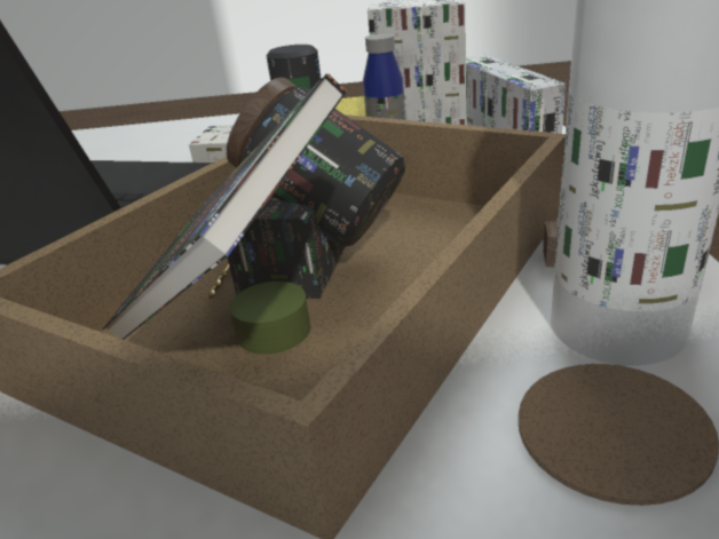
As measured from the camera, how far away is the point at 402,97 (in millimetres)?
654

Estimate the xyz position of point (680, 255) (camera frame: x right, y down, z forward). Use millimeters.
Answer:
(176, -8, 330)

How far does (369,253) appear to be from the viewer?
0.520 meters

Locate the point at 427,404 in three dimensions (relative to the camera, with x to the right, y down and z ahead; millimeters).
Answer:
(40, 79, 356)

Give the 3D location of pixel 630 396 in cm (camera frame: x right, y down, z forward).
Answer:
(15.3, 7.2, 33.9)

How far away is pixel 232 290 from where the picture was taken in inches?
19.27

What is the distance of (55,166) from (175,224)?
0.092m

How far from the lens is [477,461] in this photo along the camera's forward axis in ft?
1.035

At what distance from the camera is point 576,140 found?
13.09 inches

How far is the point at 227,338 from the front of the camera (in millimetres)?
432

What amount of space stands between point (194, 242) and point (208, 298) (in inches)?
9.13

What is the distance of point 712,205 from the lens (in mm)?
323

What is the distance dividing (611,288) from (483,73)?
1.384ft

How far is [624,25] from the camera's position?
28.5 centimetres

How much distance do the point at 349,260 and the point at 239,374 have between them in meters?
0.156

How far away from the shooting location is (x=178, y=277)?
0.289 m
